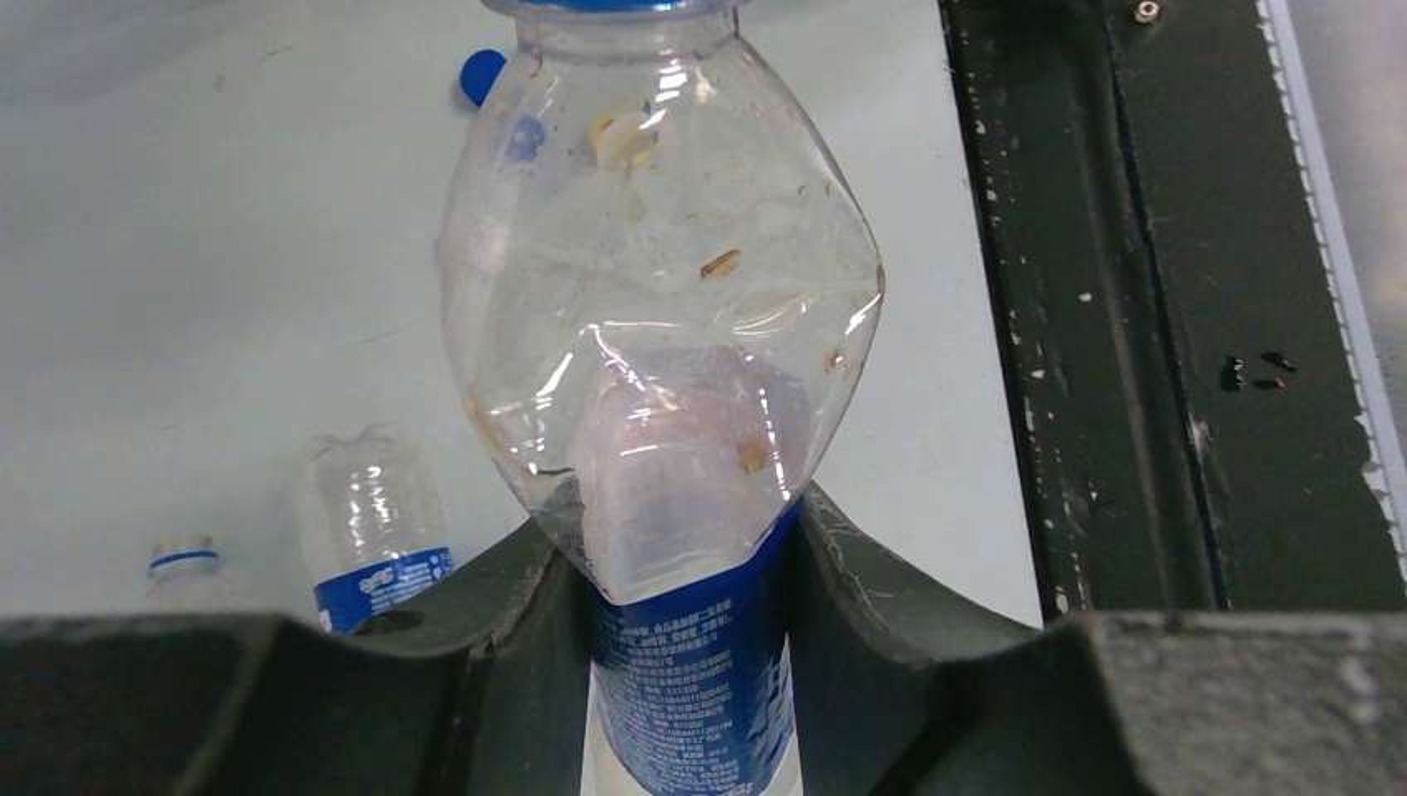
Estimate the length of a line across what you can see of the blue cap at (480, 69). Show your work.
Actual size ≈ 2.8 cm
Edges: (466, 97), (491, 50)
Size in pixels = sqrt((491 - 466)^2 + (97 - 50)^2) = 53 px
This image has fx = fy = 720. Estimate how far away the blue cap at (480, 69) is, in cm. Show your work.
Depth = focal length * actual size / size in pixels = 720 * 2.8 / 53 = 38.0 cm
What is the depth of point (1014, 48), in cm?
32.5
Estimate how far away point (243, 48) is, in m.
0.45
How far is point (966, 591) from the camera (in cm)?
30.2
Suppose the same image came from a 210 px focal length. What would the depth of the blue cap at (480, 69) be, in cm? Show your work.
Depth = focal length * actual size / size in pixels = 210 * 2.8 / 53 = 11.1 cm
